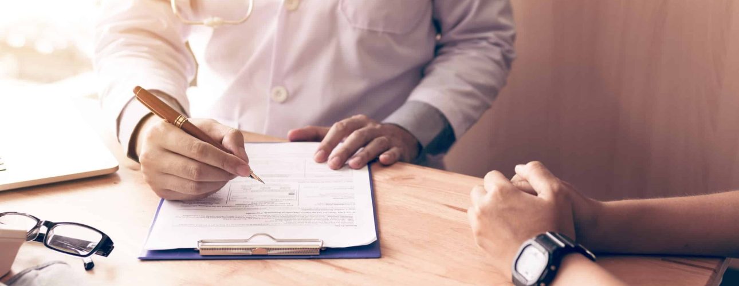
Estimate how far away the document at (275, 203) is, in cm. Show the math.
Endpoints: (157, 211), (375, 208)
Actual size ~ 29.9 cm
Apparent size = sqrt((375 - 157)**2 + (211 - 208)**2) = 218 px
Focal length ~ 570 px
Distance = focal length * actual size / apparent size = 570 * 29.9 / 218 = 78.2 cm
